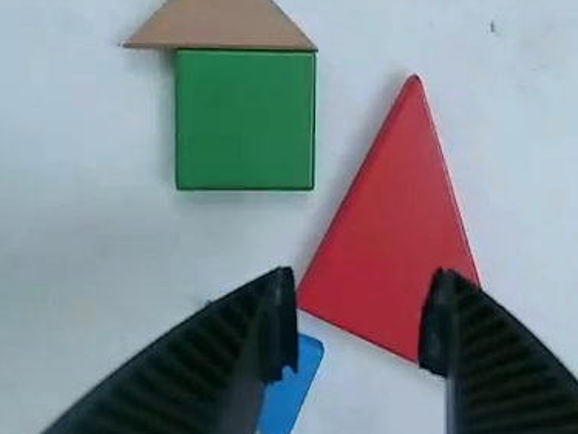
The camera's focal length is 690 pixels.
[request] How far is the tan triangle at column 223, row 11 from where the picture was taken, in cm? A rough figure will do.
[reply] about 17 centimeters
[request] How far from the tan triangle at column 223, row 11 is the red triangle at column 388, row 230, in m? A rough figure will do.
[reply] about 0.07 meters
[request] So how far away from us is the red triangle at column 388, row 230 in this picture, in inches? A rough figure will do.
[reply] about 7 inches
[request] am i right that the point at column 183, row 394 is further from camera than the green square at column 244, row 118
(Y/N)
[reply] N
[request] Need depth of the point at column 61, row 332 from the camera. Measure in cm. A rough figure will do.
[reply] about 19 centimeters
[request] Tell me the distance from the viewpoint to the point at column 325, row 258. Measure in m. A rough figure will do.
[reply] about 0.19 meters
